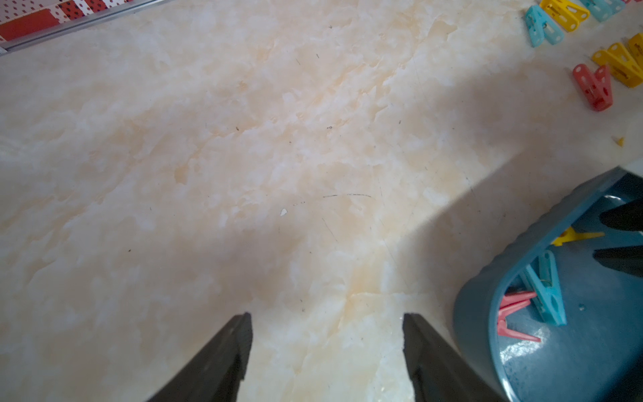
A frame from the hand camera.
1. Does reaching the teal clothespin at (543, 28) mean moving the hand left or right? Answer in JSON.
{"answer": "right"}
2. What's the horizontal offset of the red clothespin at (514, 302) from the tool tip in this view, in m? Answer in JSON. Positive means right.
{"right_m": 0.156}
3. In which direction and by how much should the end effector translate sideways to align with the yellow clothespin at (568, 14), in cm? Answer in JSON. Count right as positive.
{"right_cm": 30.8}
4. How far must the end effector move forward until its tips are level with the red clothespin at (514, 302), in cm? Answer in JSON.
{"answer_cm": 6.7}
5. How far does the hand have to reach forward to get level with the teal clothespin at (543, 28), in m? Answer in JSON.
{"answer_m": 0.278}
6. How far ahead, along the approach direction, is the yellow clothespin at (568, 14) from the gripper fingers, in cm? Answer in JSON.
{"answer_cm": 28.9}
